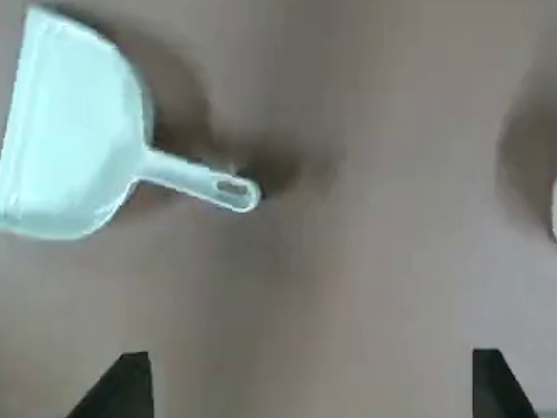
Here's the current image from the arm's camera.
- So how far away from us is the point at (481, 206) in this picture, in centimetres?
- 57.9 centimetres
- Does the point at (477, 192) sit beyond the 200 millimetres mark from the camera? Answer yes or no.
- Yes
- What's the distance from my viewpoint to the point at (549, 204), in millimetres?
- 570 millimetres
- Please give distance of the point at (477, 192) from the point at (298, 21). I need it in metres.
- 0.265 metres
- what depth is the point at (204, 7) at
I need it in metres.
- 0.565 metres
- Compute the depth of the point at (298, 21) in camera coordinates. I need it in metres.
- 0.557 metres
